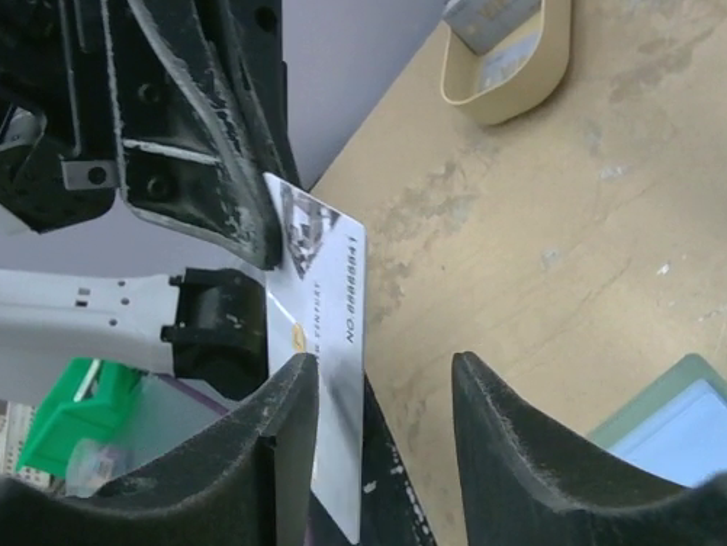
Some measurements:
The depth of pixel (523,240) is 0.45m.
The scene depth at pixel (430,176) is 0.57m.
The camera is separated from pixel (604,26) by 0.47m.
From the viewpoint of this photo, pixel (440,225) is 0.53m away.
Relative to the camera, pixel (344,201) sits at a depth of 0.67m.
Between pixel (176,189) and pixel (639,527), the one that lies farther from the camera is pixel (176,189).
